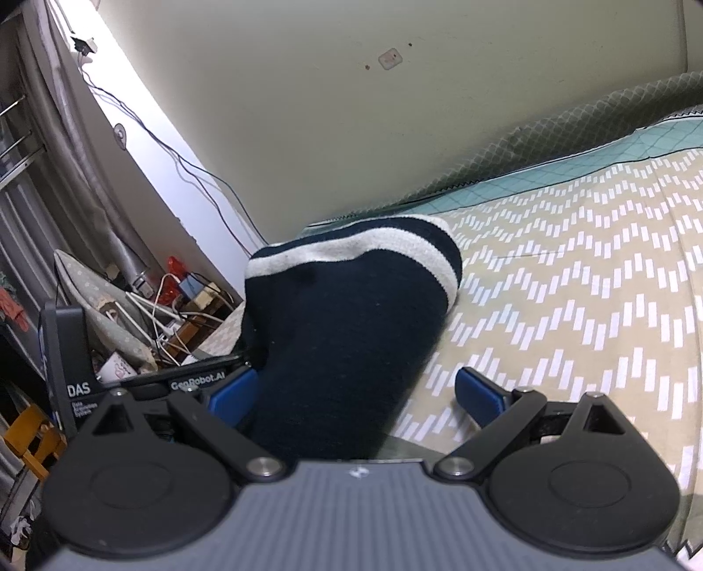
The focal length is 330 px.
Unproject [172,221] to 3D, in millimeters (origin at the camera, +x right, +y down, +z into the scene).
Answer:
(-472, -176, 699)

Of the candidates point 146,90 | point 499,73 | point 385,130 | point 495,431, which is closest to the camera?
point 495,431

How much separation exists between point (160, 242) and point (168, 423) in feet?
3.096

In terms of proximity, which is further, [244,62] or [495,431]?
[244,62]

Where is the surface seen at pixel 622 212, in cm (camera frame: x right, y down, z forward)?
(16.8, -5.1, 15.3)

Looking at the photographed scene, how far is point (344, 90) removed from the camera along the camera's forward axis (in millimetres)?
419

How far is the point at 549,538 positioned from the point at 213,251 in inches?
32.11

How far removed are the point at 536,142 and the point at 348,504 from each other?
1.331ft

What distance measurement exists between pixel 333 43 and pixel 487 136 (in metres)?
0.259

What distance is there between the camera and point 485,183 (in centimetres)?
36.4

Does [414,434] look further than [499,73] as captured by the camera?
No

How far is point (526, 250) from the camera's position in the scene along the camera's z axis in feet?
0.643

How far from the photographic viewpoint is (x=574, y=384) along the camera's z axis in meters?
0.102

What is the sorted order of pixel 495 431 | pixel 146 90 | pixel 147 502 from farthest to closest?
1. pixel 146 90
2. pixel 495 431
3. pixel 147 502

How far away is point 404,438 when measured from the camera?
0.442 feet

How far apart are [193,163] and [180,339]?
1.442 ft

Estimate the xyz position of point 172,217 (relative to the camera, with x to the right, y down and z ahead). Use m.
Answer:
(-0.462, -0.182, 0.685)

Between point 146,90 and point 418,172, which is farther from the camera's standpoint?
point 146,90

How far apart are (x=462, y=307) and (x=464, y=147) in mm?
304

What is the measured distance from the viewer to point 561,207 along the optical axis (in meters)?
0.211

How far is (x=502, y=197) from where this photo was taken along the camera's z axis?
0.297 metres

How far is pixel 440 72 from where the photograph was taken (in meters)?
0.338

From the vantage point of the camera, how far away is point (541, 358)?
0.123 meters
